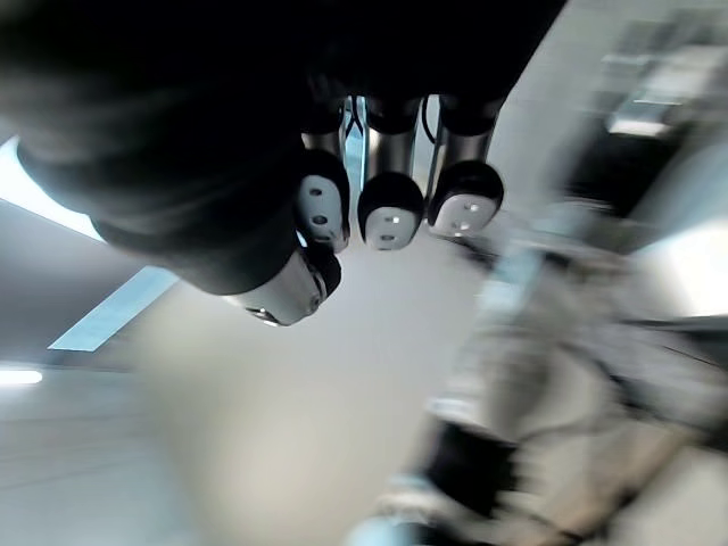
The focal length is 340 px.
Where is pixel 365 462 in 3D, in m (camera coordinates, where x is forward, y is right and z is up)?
(1.299, 0.041, -0.666)

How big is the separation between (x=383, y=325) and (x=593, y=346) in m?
1.041

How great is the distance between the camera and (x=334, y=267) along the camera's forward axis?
4.89 inches

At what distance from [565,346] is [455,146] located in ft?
1.025

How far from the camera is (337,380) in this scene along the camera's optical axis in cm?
139.7

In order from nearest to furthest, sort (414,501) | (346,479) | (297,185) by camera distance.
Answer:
(297,185) < (414,501) < (346,479)

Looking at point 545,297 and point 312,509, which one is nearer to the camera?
point 545,297

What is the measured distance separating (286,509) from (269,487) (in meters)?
0.107

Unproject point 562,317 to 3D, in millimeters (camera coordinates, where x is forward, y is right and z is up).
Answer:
(330, 199, -30)

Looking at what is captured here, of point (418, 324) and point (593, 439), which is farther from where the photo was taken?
point (418, 324)

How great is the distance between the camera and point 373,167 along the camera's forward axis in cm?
11.0

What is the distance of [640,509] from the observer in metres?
0.334

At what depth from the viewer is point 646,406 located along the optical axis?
350 millimetres

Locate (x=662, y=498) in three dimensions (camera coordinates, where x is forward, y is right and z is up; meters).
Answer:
(0.409, 0.374, -0.259)

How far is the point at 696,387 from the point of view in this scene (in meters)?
0.325

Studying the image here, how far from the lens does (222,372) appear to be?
1573 millimetres

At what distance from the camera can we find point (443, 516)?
26.5cm

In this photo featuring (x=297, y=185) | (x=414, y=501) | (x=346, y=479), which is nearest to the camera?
(x=297, y=185)

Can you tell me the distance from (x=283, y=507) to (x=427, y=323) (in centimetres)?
92.5

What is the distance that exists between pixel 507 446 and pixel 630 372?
18.3 centimetres

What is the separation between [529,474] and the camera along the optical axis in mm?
319

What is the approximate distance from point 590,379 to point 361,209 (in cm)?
36.2

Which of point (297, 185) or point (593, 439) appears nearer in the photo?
point (297, 185)
